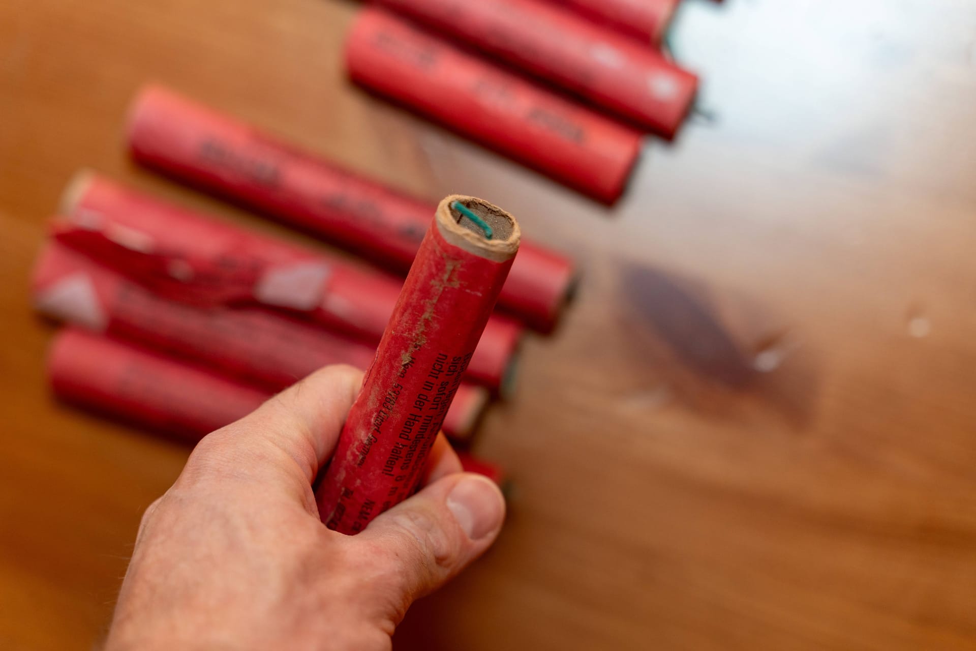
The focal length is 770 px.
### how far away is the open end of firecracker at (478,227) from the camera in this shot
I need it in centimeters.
approx. 19.4 centimeters

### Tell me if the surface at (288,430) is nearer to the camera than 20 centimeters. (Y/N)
N

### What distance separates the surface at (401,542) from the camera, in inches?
approx. 9.2 inches

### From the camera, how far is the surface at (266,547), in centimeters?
approx. 20.6 centimeters

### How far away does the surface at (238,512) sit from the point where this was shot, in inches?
approx. 8.3 inches

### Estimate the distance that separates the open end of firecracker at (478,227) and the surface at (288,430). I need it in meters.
approx. 0.093 meters

